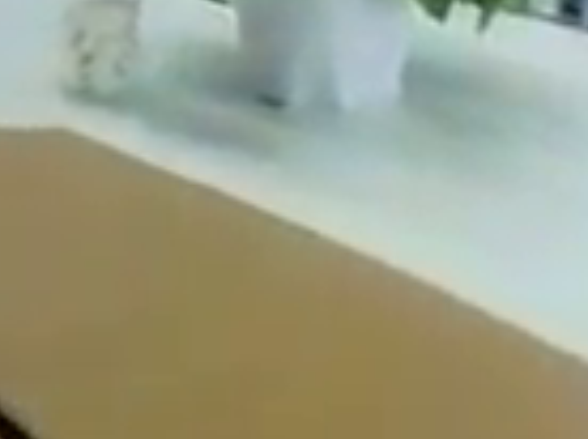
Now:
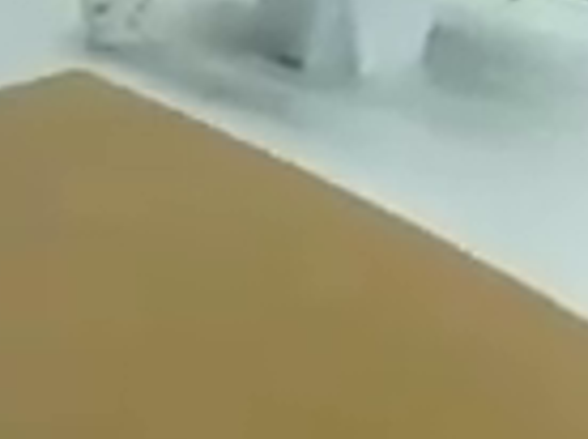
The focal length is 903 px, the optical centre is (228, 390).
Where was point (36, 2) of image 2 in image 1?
[18, 54]
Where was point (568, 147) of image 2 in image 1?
[539, 168]
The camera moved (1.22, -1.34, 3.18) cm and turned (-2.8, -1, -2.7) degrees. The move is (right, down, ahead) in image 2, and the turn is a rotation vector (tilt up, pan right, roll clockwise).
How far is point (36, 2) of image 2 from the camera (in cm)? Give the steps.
Same point in image 1: (18, 54)
Lens distortion: too large to triangulate
Depth by eye: about 88.2 cm
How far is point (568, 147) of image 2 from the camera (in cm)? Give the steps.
Same point in image 1: (539, 168)
Lens distortion: too large to triangulate
Depth by eye: about 55.4 cm
